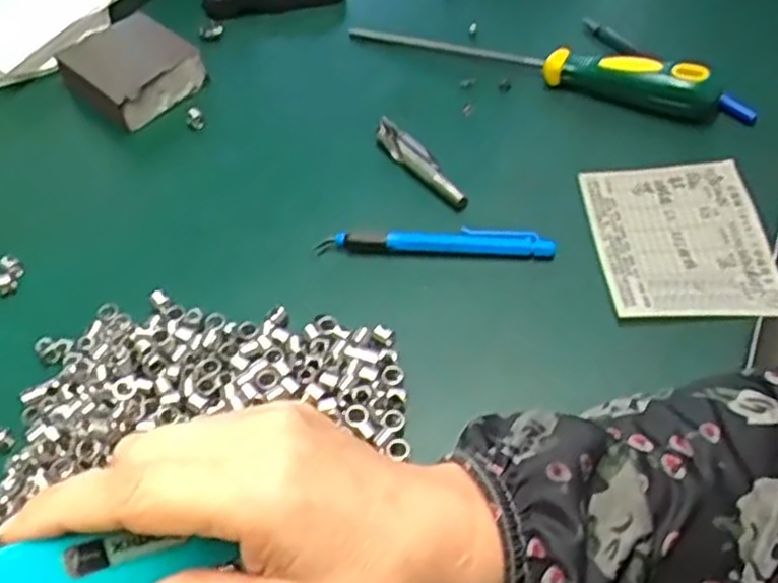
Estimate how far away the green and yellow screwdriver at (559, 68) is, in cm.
48.7
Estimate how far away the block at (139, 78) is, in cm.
51.8
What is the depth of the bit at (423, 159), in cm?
44.7
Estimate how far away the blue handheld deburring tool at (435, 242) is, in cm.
40.8
